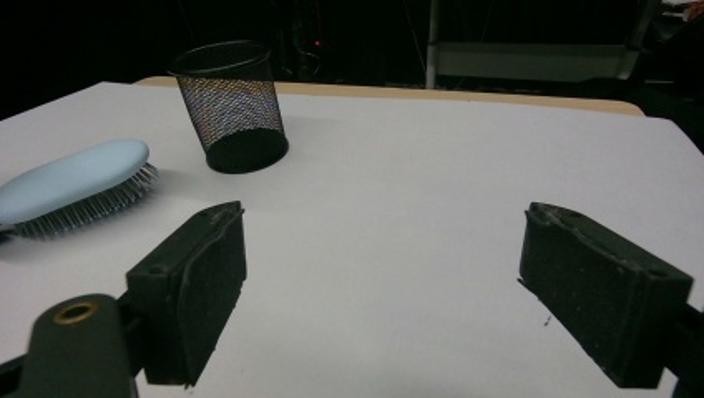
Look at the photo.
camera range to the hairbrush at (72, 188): 278 mm.
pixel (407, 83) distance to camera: 1872 mm.
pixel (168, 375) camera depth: 68 mm.
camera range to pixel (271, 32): 1693 mm.
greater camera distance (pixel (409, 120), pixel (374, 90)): Pixel (374, 90).
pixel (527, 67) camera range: 1545 mm.
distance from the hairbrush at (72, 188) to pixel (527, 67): 1693 mm.
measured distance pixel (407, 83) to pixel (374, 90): 1417 mm.
